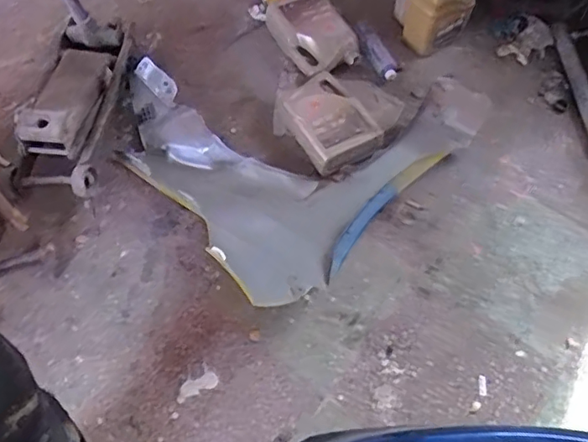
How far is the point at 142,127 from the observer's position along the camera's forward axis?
1.66 metres

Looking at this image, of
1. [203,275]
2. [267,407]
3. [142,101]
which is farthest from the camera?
[142,101]

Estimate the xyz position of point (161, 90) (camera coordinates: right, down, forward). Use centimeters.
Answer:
(-38.2, -37.7, 165.5)

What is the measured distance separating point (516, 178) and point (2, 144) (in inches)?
59.18

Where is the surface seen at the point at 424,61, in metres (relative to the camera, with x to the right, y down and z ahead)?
(0.426, -0.522, 1.879)

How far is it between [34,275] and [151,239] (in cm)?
28.8

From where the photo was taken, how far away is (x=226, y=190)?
1.55m

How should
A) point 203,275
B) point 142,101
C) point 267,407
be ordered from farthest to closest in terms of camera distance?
point 142,101 → point 203,275 → point 267,407

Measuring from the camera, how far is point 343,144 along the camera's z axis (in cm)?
156.0

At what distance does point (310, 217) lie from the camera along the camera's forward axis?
4.883 ft

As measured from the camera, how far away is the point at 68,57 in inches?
64.74

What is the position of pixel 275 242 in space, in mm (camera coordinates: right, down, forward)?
(-44, 52, 1379)

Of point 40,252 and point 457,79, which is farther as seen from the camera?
point 457,79

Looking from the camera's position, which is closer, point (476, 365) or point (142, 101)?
point (476, 365)

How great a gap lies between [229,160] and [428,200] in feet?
1.86

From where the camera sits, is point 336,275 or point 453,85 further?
point 453,85

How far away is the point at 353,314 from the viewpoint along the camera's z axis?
1.43 metres

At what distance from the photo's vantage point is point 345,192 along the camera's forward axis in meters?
1.56

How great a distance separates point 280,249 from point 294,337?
8.54 inches

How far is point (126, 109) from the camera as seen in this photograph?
1.66 metres

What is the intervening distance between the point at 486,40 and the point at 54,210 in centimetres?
153.7

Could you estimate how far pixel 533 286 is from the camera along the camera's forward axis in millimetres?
1482

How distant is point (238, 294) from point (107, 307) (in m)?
0.32
